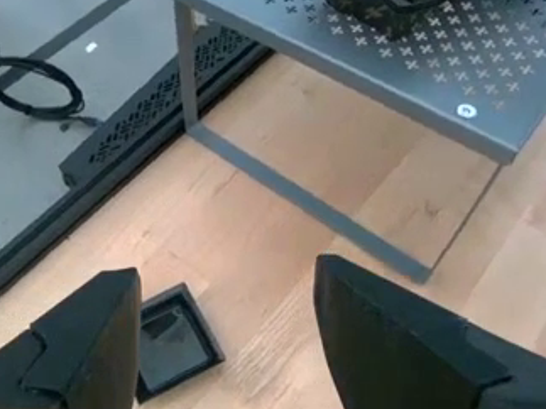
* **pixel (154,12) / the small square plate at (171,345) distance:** 1711mm
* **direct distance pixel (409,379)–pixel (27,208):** 1466mm
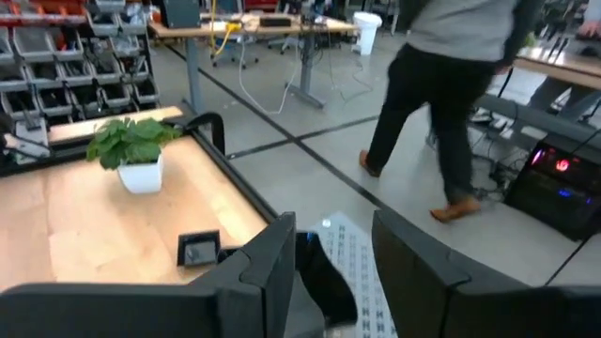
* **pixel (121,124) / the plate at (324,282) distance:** 452mm
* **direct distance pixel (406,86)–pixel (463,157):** 497mm
